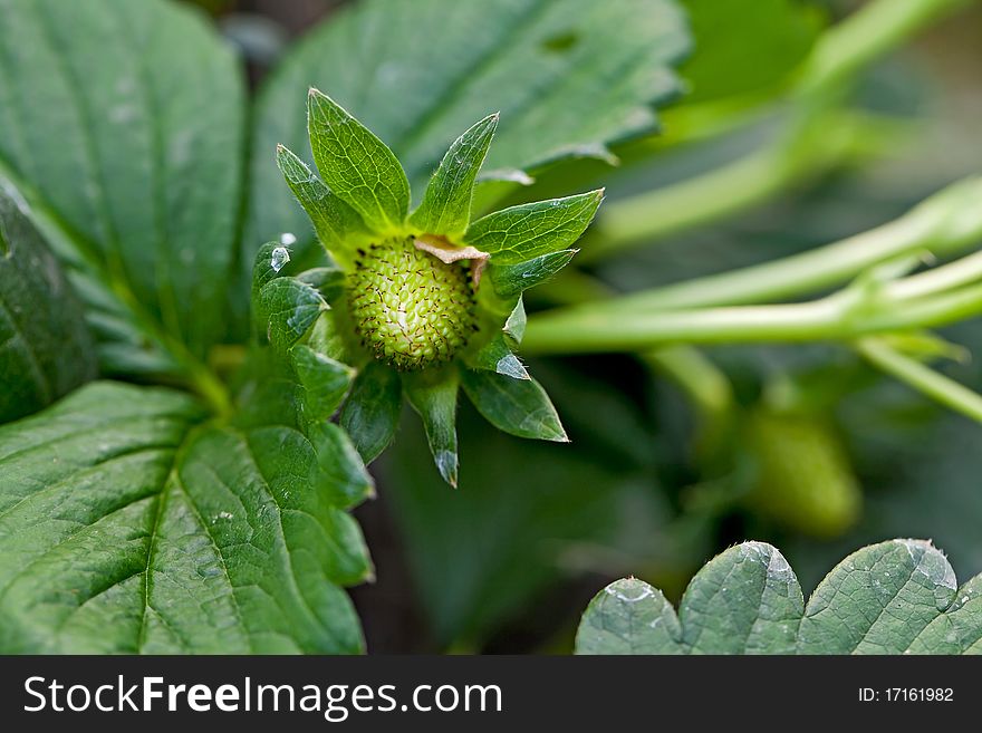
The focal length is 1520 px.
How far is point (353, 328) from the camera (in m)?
0.122
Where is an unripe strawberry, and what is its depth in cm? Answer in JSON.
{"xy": [410, 305], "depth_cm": 11.8}
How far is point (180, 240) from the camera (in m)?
0.151
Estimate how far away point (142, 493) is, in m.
0.123
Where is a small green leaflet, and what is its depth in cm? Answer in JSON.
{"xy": [357, 164], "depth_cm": 11.6}
